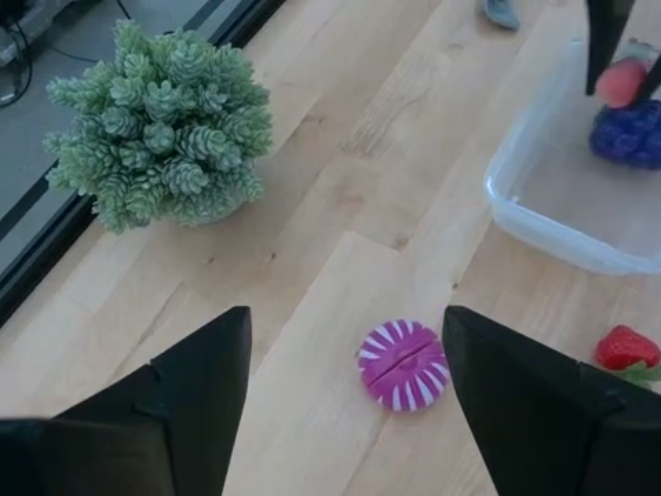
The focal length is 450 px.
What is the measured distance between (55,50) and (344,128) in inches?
87.03

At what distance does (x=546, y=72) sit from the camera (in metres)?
0.40

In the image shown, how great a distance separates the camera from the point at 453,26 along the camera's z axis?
0.44m

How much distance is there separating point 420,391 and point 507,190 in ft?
0.57

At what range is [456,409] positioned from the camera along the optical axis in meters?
0.28

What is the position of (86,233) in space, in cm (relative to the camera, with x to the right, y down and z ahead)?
(-21.4, -1.3, 37.9)

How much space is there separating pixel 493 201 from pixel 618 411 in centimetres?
26.6

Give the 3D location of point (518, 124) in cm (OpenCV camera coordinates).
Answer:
(15.2, -10.0, 36.7)

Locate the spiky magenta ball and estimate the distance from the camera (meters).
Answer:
(404,368), 0.262 meters

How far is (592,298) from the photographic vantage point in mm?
305

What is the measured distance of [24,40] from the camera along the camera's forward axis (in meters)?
1.85

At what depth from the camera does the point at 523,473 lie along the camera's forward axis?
0.249 feet

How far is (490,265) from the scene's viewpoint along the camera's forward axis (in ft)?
1.06

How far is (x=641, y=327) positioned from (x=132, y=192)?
0.33 m

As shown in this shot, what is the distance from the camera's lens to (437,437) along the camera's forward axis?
10.92 inches

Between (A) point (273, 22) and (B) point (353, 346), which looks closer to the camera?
(B) point (353, 346)

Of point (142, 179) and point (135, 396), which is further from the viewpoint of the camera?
point (142, 179)

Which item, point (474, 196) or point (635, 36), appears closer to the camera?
point (474, 196)
